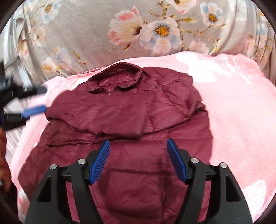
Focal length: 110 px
- Tell me the distance from the camera to point column 185, row 166. (Unit: millimetres)
= 69
- Tell me the distance from the camera to point column 174, row 107. (Unit: millimetres)
= 209
- Tell me the distance from the camera to the grey curtain at pixel column 96, row 34. (Unit: millimetres)
= 381
- Tell me the distance from the camera to point column 104, row 193. (Unit: millimetres)
= 117
- Tell me the distance from the camera to point column 92, row 80. (Unit: millimetres)
= 414
- Tell me the distance from the camera to point column 145, row 90. (Unit: millimetres)
= 283
